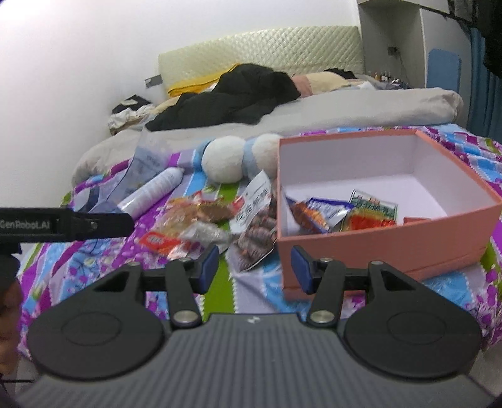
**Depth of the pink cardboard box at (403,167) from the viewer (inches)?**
Approx. 19.1 inches

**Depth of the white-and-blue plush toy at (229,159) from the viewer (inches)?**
Approx. 21.6 inches

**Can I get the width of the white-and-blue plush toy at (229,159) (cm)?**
Approx. 10.8 centimetres

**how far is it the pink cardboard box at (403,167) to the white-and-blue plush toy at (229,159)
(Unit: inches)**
Approx. 17.0 inches

